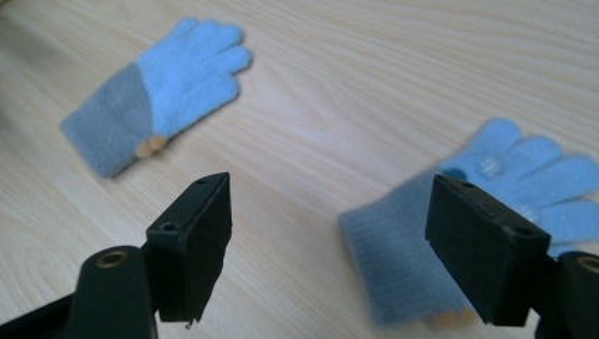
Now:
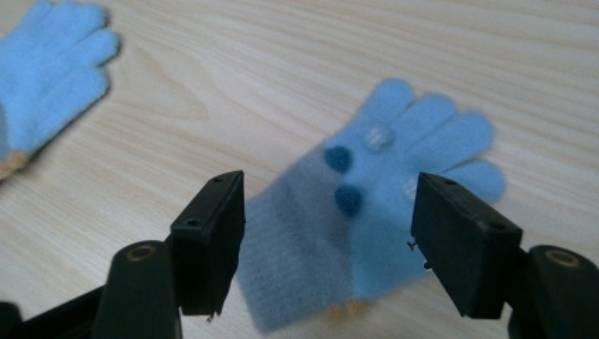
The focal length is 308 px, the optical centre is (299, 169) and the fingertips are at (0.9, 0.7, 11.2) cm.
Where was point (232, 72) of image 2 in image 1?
[350, 94]
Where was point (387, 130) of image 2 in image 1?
[500, 161]
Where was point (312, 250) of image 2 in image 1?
[428, 257]
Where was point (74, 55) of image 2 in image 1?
[213, 64]
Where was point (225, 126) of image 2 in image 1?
[342, 139]
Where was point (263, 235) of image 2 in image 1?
[386, 236]
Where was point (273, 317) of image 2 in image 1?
[393, 311]
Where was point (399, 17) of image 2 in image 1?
[505, 68]
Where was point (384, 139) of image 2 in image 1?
[499, 168]
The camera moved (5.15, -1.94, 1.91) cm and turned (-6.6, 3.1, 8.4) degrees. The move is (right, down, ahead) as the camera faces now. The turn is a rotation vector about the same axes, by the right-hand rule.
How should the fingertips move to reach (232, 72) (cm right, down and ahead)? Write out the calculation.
In image 1: (350, 94)
Lens distortion: small
With the camera's turn undone = (350, 94) rotated by (6.6, -3.1, -8.4) degrees = (320, 50)
Disparity in x = 320 - 232 = 88 px
Pixels from centre = 320 - 299 = 21 px
Depth = (focal length * move right - pixels from centre * move ahead) / disparity = (308 * 5.15 - 21 * 1.91) / 88 = (1586.2 - 40.11) / 88 = 1546.09 / 88 = 17.6 cm
Right of the camera = (x - centre x) * depth / focal length = (232 - 299) * 17.6 / 308 = -3.8 cm
Down from the camera = (y - centre y) * depth / focal length = (72 - 169) * 17.6 / 308 = -5.5 cm
Offset = (right, down, depth) - fingertips = (-3.8, -5.5, 17.6) - (0.9, 0.7, 11.2) = (-4.7, -6.2, 6.4) cm
If I closed now, would that point be between the fingertips? no
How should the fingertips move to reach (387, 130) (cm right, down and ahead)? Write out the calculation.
In image 1: (500, 161)
Lens distortion: small
With the camera's turn undone = (500, 161) rotated by (6.6, -3.1, -8.4) degrees = (474, 98)
Disparity in x = 474 - 387 = 87 px
Pixels from centre = 474 - 299 = 175 px
Depth = (focal length * move right - pixels from centre * move ahead) / disparity = (308 * 5.15 - 175 * 1.91) / 87 = (1586.2 - 334.25) / 87 = 1251.95 / 87 = 14.4 cm
Right of the camera = (x - centre x) * depth / focal length = (387 - 299) * 14.4 / 308 = 4.1 cm
Down from the camera = (y - centre y) * depth / focal length = (130 - 169) * 14.4 / 308 = -1.8 cm
Offset = (right, down, depth) - fingertips = (4.1, -1.8, 14.4) - (0.9, 0.7, 11.2) = (3.2, -2.5, 3.2) cm
If I closed now, would that point be between the fingertips? no
